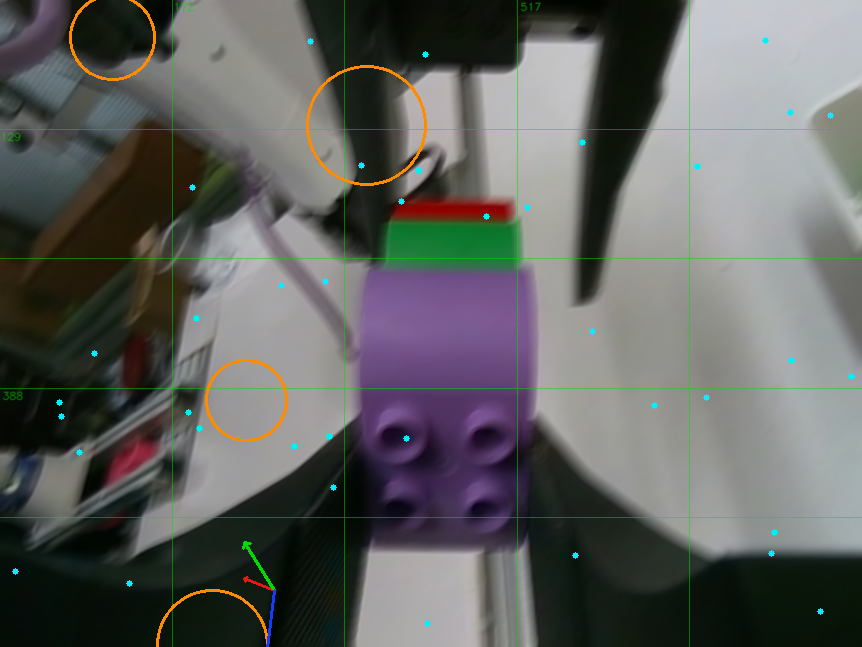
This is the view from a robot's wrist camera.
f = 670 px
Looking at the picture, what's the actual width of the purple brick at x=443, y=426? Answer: Maybe 31 millimetres.
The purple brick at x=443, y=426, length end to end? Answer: Probably 54 millimetres.
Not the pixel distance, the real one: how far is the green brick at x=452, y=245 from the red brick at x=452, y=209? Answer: Roughly 21 millimetres.
